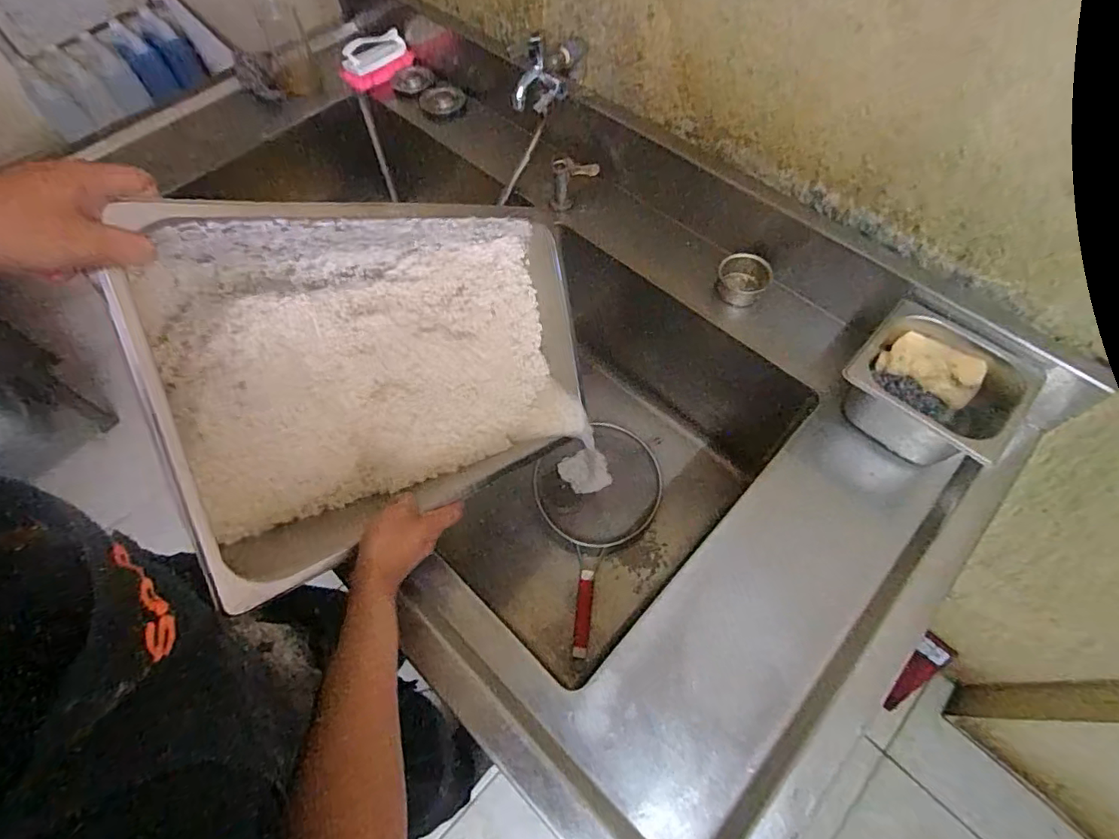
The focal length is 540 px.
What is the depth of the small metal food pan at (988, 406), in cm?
65.9
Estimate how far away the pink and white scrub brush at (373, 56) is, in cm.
103.4
